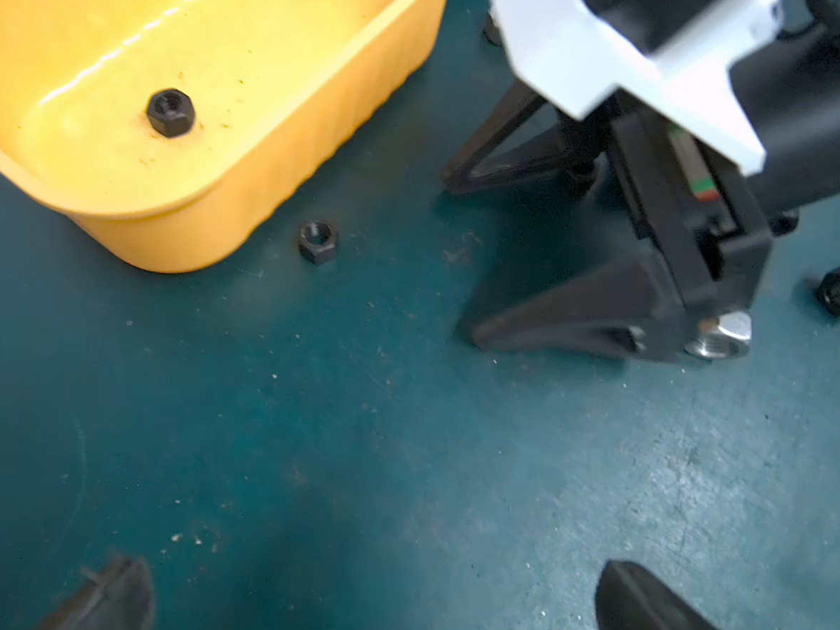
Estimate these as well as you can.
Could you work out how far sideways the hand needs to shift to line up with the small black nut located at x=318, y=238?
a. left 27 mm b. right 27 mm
a. left 27 mm
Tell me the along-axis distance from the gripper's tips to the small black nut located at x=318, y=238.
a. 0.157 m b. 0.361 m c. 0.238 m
a. 0.157 m
